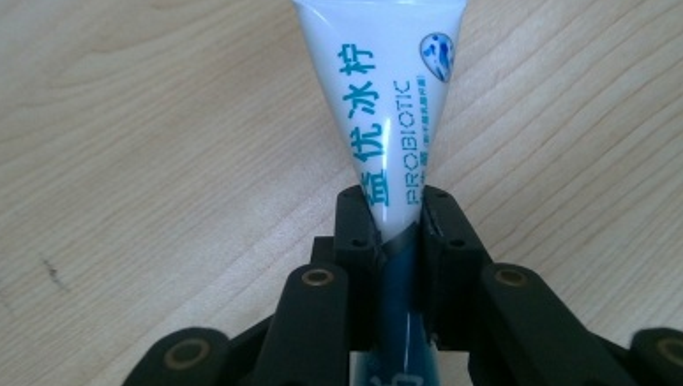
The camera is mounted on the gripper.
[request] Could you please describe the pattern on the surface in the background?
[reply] It has a pale wood-grain pattern with fine streaks.
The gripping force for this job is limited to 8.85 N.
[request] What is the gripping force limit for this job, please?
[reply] 8.85 N
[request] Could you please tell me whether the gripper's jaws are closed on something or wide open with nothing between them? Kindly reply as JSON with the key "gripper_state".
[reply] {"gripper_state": "closed on something"}
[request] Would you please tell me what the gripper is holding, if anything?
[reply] A white and blue tube
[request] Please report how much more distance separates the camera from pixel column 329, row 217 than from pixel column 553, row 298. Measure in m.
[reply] ~0.079 m
